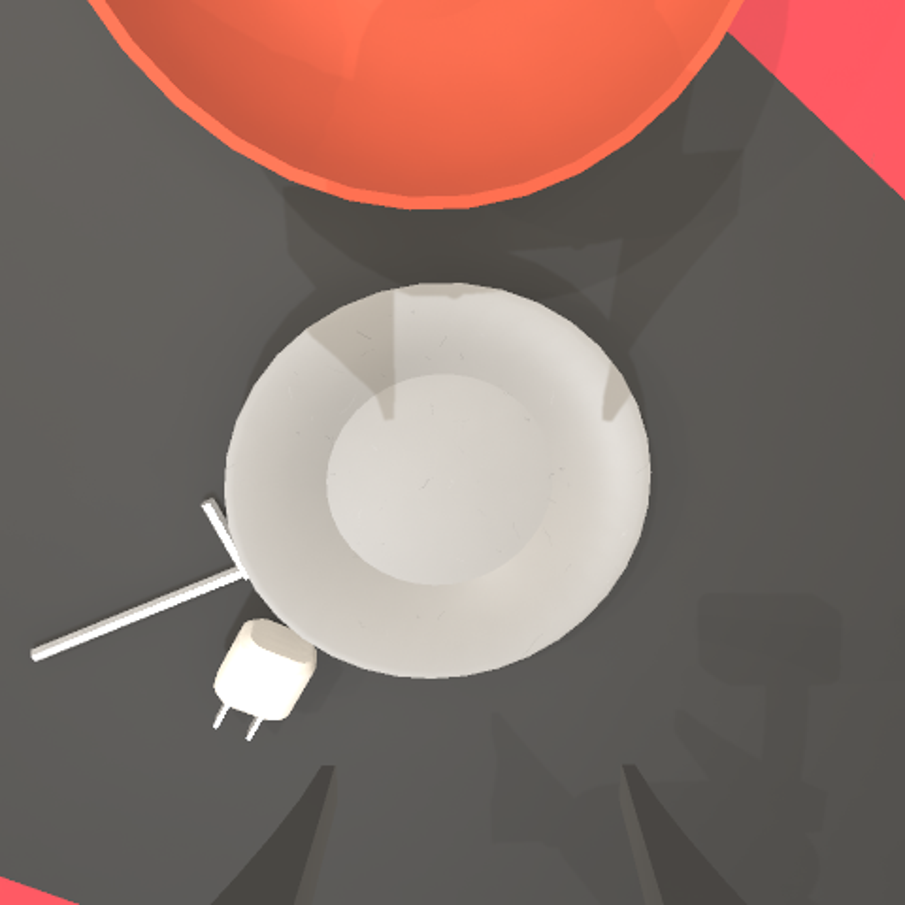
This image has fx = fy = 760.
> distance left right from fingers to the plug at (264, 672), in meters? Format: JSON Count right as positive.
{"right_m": -0.073}
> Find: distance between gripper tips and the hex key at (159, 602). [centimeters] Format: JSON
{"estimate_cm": 14.6}
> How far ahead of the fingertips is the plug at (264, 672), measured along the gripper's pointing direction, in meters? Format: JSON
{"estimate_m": 0.081}
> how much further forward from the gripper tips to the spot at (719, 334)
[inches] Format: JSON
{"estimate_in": 4.5}
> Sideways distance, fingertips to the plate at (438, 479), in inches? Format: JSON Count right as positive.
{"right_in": -0.5}
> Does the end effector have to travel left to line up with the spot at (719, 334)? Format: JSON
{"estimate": false}
